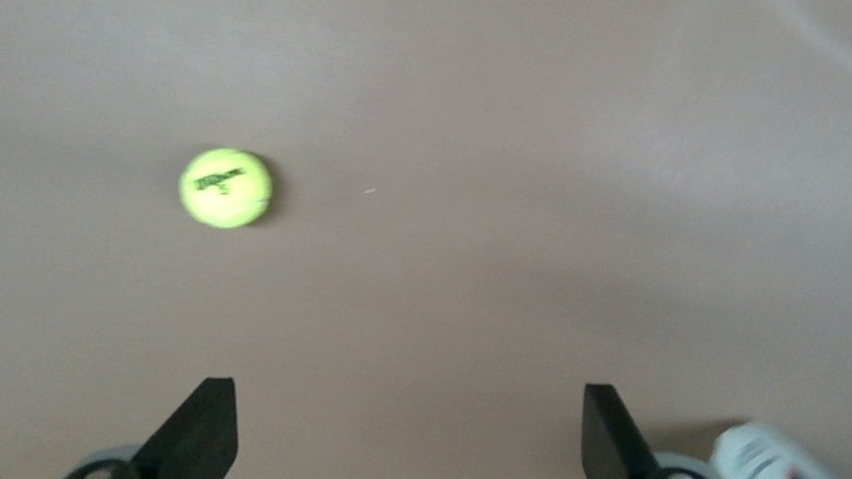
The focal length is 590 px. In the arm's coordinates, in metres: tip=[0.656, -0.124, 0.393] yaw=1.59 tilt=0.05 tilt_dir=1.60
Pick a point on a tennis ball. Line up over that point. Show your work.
Tennis ball: at (227, 187)
Where the gripper would land: (418, 223)
Offset right in the picture ~ -0.156 m
Offset up in the picture ~ 0.042 m
Picture right, in the arm's axes = (cos(yaw), sin(yaw)) = (cos(1.59), sin(1.59)) = (-0.019, 1.000)
Picture up, in the arm's axes = (-sin(yaw), cos(yaw)) = (-1.000, -0.019)
Move = offset right * picture right + offset up * picture up = -0.156 * (-0.019, 1.000) + 0.042 * (-1.000, -0.019) = (-0.039, -0.157) m
Goal = tip + move = (0.656, -0.124) + (-0.039, -0.157) = (0.617, -0.281) m
Length of the move = sqrt((-0.039)**2 + (-0.157)**2) = 0.162 m
Lined up already (within 0.02 m)? 0.162 >= 0.02, so no
